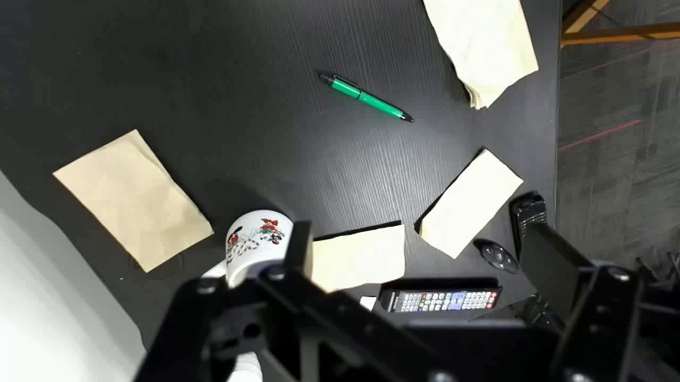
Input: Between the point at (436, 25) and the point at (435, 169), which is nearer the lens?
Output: the point at (436, 25)
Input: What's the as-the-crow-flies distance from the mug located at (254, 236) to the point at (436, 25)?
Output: 0.338 m
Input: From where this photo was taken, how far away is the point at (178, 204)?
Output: 0.502 m
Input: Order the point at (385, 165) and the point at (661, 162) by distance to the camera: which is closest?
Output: the point at (385, 165)
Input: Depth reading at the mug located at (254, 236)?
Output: 0.479 m
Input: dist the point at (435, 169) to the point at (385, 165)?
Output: 0.078 m
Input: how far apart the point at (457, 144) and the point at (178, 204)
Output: 0.388 m
